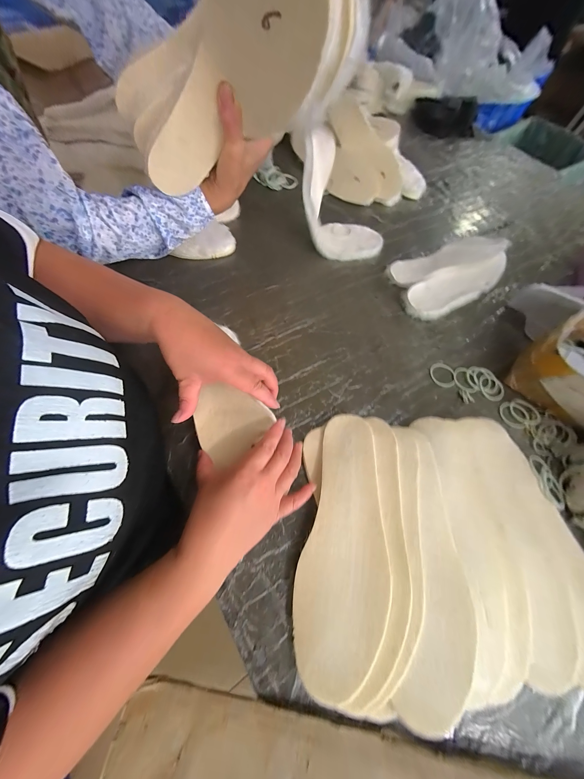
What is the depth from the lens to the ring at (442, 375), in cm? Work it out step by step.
Edges: (429, 373), (455, 373)
Actual size across the view ≈ 4.3 cm
Size in the image = 455 - 429 = 26 px
Focal length ≈ 250 px
Distance from the camera = focal length * actual size / size in the image = 250 * 4.3 / 26 = 41.3 cm
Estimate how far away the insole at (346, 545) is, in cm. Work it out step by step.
Edges: (341, 415), (341, 708)
Actual size across the view ≈ 33.0 cm
Size in the image = 708 - 415 = 293 px
Distance from the camera = focal length * actual size / size in the image = 250 * 33.0 / 293 = 28.2 cm
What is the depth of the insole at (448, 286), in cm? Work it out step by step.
Edges: (406, 310), (506, 260)
Actual size across the view ≈ 21.9 cm
Size in the image = sqrt((506 - 406)^2 + (310 - 260)^2) = 112 px
Distance from the camera = focal length * actual size / size in the image = 250 * 21.9 / 112 = 48.9 cm
